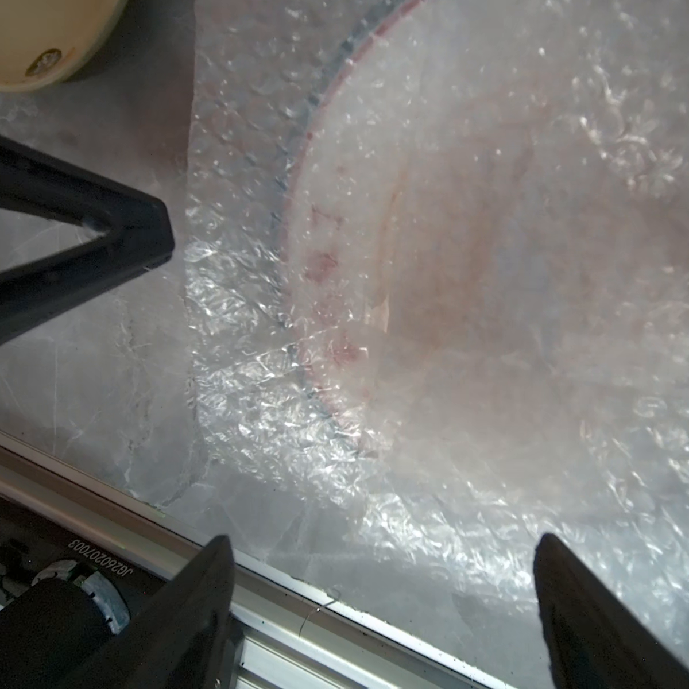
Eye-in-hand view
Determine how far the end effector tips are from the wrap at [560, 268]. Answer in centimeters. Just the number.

11.2

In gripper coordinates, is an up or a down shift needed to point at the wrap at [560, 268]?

up

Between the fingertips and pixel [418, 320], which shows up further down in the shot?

the fingertips

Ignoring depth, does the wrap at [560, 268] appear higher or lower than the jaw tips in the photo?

higher

